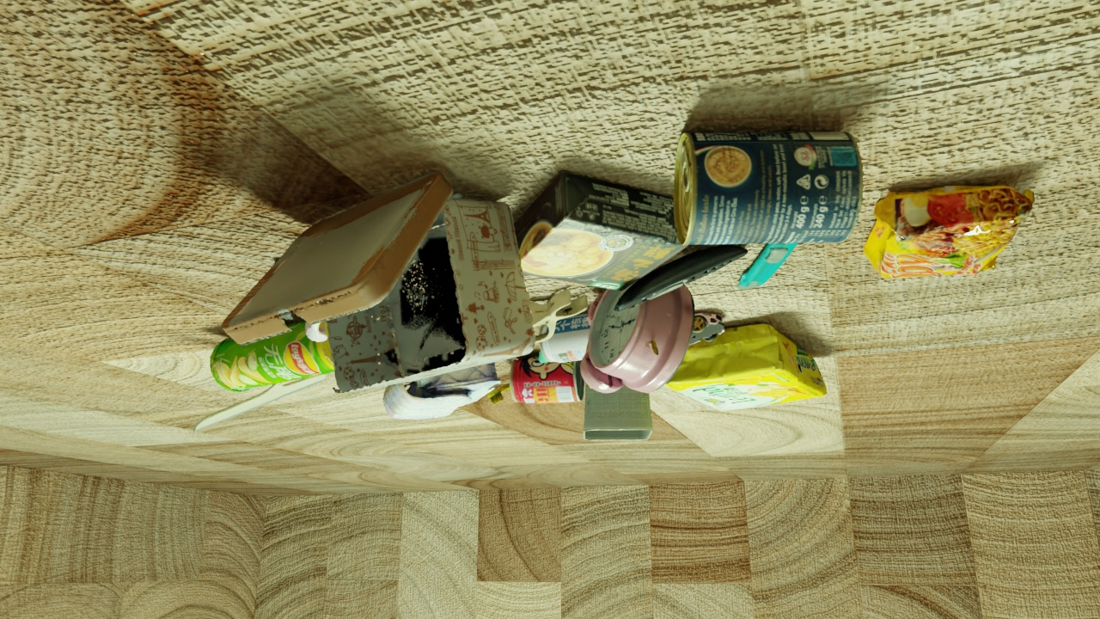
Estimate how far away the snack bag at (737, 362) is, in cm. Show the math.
Edge pixels: (666, 384), (815, 362)
Real size ≈ 19.7 cm
Size in the image = √((815 - 666)² + (384 - 362)²) = 151 px
Focal length ≈ 790 px
Distance = focal length × real size / size in the image = 790 × 19.7 / 151 = 103.1 cm
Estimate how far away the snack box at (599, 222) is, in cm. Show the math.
Edge pixels: (518, 218), (683, 248)
Real size ≈ 13.9 cm
Size in the image = √((683 - 518)² + (248 - 218)²) = 168 px
Distance = focal length × real size / size in the image = 790 × 13.9 / 168 = 65.4 cm
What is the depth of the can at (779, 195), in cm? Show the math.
Edge pixels: (675, 189), (862, 188)
Real size ≈ 12.6 cm
Size in the image = √((862 - 675)² + (189 - 188)²) = 187 px
Distance = focal length × real size / size in the image = 790 × 12.6 / 187 = 53.2 cm
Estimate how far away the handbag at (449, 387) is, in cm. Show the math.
Edge pixels: (385, 408), (500, 382)
Real size ≈ 16.1 cm
Size in the image = √((500 - 385)² + (408 - 382)²) = 118 px
Distance = focal length × real size / size in the image = 790 × 16.1 / 118 = 107.8 cm
